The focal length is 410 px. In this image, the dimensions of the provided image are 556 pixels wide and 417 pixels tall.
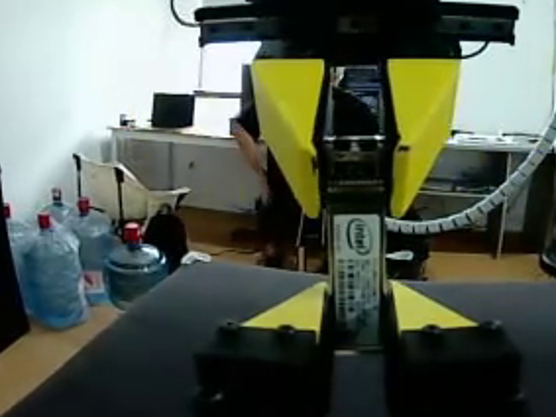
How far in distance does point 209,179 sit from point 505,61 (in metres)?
2.404

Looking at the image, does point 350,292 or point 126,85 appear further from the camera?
point 126,85

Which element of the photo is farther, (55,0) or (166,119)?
(166,119)

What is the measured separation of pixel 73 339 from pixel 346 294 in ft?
5.864

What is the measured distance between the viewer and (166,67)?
3098 mm

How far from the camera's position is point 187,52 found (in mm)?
3036

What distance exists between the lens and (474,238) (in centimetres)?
275.3

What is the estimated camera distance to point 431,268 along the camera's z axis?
2.367 metres

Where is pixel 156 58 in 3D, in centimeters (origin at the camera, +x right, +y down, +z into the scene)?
(-97.9, -110.7, 295.6)

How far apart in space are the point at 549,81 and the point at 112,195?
2808 millimetres

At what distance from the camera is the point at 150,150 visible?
10.280 feet

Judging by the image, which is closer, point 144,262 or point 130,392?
point 130,392

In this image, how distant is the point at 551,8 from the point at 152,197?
284.8 centimetres

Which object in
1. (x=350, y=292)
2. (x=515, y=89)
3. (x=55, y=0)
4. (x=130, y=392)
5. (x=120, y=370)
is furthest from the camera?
(x=515, y=89)

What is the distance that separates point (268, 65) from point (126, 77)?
2.872 m

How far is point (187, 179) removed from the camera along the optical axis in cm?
334.0

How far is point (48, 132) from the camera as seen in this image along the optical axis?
2.077 metres

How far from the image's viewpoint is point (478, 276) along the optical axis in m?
2.221

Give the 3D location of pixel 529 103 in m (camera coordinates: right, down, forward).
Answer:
(1.705, -0.676, 2.372)

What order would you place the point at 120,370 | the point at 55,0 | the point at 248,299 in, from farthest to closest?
1. the point at 55,0
2. the point at 248,299
3. the point at 120,370

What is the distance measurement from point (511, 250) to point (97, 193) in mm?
2611

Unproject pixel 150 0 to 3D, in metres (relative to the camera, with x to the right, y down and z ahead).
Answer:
(-1.019, -1.476, 2.713)

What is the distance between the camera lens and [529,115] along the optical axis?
2.389 meters
